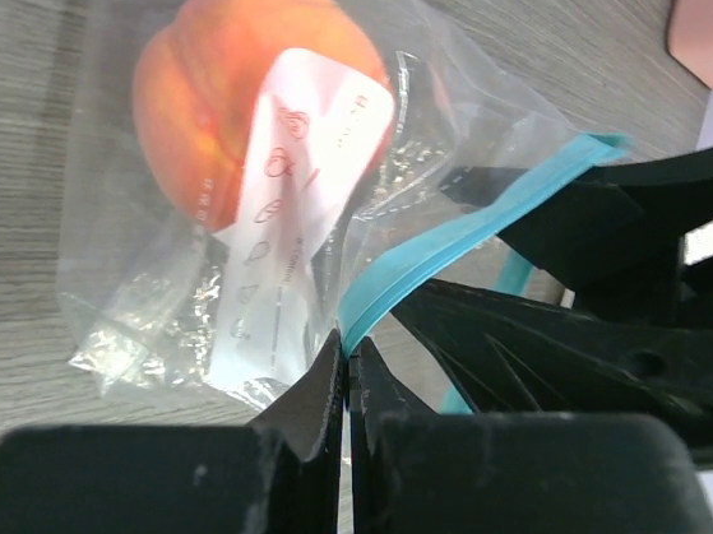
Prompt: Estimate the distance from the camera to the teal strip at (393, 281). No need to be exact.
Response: 13 centimetres

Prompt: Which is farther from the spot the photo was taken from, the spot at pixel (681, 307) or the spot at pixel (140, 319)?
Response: the spot at pixel (140, 319)

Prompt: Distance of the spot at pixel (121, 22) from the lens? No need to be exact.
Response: 17 centimetres

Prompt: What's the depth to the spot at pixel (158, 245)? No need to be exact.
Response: 19 centimetres

